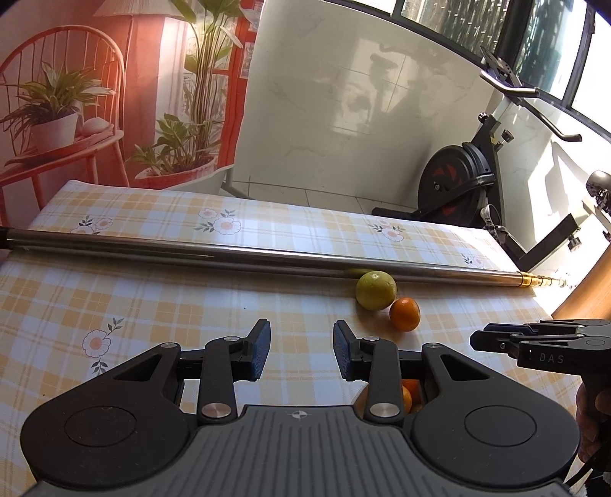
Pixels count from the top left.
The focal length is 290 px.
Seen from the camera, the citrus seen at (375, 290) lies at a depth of 30.3cm.
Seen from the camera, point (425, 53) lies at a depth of 100.5cm.
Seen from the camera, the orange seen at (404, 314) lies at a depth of 29.2cm.
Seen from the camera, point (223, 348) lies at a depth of 9.4cm.
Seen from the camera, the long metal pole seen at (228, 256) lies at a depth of 30.2cm.
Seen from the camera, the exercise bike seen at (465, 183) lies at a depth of 102.8cm.
